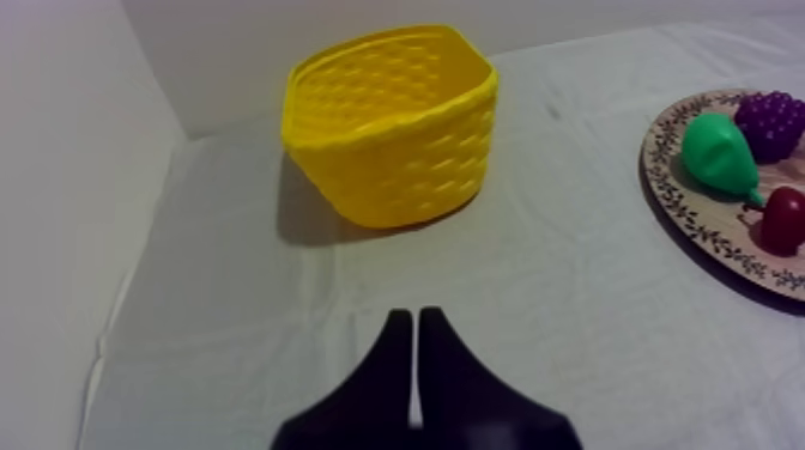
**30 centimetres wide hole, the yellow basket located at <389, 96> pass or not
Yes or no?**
Yes

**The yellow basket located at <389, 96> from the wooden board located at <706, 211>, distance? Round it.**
Just about 39 centimetres.

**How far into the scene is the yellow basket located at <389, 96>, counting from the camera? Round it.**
56 centimetres from the camera.

